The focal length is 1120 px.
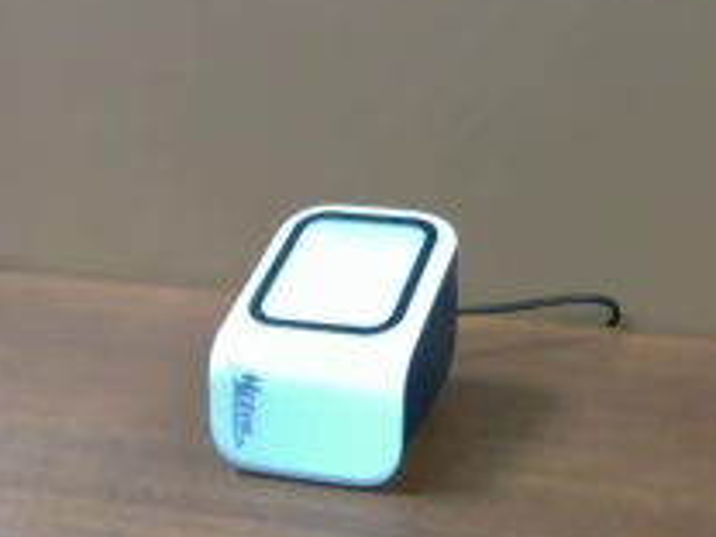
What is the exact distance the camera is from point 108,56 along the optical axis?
2.266 ft

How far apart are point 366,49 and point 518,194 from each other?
114mm

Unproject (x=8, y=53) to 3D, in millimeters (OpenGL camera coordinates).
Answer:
(-202, 125, -715)

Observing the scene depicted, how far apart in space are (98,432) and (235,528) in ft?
0.39

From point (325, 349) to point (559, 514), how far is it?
120mm

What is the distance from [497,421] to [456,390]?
0.130 ft

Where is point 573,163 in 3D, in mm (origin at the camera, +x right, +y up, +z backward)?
(119, 57, -607)

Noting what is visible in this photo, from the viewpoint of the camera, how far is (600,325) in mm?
624

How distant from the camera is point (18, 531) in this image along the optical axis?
18.51 inches

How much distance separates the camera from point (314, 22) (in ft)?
2.09

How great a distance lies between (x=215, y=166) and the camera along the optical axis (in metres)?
0.69

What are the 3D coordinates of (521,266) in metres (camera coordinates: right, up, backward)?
(0.095, 0.001, -0.640)

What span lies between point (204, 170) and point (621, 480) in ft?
1.10

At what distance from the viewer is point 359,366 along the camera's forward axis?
1.542ft

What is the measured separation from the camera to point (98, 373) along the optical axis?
0.61 m

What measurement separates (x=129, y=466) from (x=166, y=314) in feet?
0.57

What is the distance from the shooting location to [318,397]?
474 mm

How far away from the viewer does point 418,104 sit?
63.0 cm
